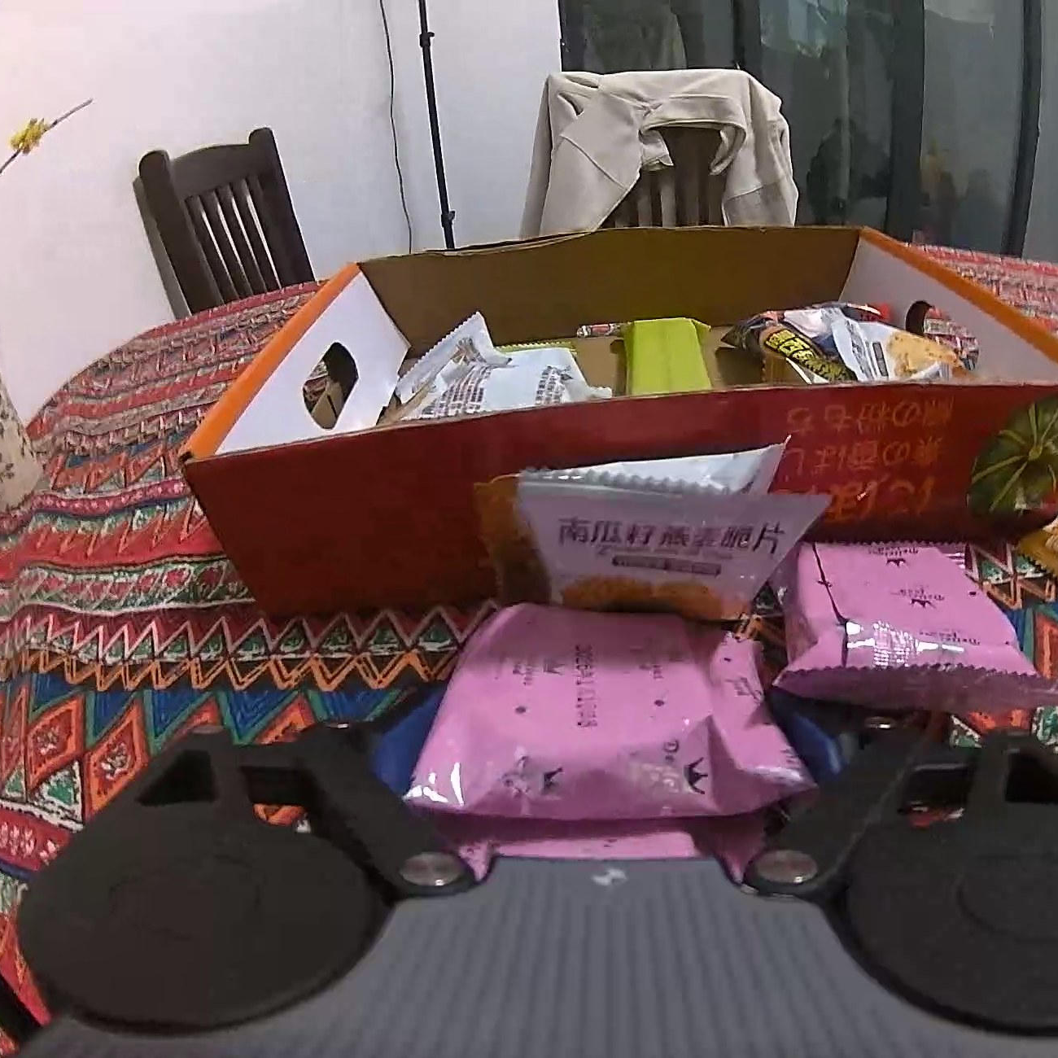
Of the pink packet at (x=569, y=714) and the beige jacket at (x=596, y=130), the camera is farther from the beige jacket.
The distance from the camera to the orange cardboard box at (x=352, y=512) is 16.7 cm.
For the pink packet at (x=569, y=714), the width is 7.1 cm.
